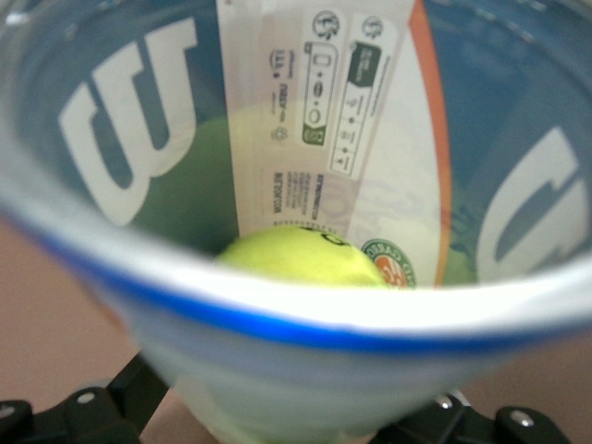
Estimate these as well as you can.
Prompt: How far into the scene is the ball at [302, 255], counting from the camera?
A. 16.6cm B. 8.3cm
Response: A

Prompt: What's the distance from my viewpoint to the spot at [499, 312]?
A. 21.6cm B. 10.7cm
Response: B

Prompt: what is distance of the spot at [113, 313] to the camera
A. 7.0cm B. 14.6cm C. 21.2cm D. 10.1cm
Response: C

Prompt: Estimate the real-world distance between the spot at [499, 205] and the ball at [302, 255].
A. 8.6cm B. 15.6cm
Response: A

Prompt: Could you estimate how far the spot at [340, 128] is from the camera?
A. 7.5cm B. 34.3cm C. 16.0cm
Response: C

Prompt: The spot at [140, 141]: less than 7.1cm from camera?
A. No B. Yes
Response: A

